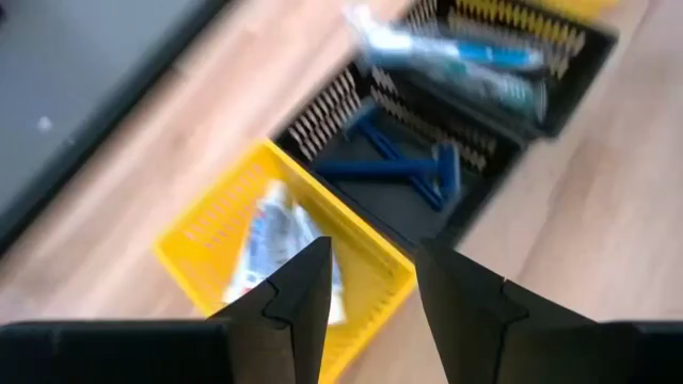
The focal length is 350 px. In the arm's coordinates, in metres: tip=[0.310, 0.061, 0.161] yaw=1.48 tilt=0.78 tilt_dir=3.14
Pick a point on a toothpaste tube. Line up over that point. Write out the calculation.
Toothpaste tube: at (310, 227)
Spot straight below the gripper: (378, 304)
Error right in the picture ≈ -0.048 m
Error up in the picture ≈ 0.057 m
Picture right, in the arm's axes = (cos(yaw), sin(yaw)) = (cos(1.48), sin(1.48)) = (0.091, 0.996)
Picture up, in the arm's axes = (-sin(yaw), cos(yaw)) = (-0.996, 0.091)
Move = error right · picture right + error up · picture up = -0.048 · (0.091, 0.996) + 0.057 · (-0.996, 0.091) = (-0.061, -0.043) m
Goal = tip + move = (0.310, 0.061) + (-0.061, -0.043) = (0.249, 0.018) m
Distance to move = √((-0.061)² + (-0.043)²) = 0.075 m
Already lined up (within 0.02 m)? 0.075 ≥ 0.02, so no
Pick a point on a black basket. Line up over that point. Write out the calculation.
Black basket: at (421, 121)
Spot straight below the gripper: (378, 304)
Error right in the picture ≈ 0.043 m
Error up in the picture ≈ 0.150 m
Picture right, in the arm's axes = (cos(yaw), sin(yaw)) = (cos(1.48), sin(1.48)) = (0.091, 0.996)
Picture up, in the arm's axes = (-sin(yaw), cos(yaw)) = (-0.996, 0.091)
Move = error right · picture right + error up · picture up = 0.043 · (0.091, 0.996) + 0.150 · (-0.996, 0.091) = (-0.145, 0.056) m
Goal = tip + move = (0.310, 0.061) + (-0.145, 0.056) = (0.165, 0.117) m
Distance to move = √((-0.145)² + 0.056²) = 0.155 m
Already lined up (within 0.02 m)? 0.155 ≥ 0.02, so no
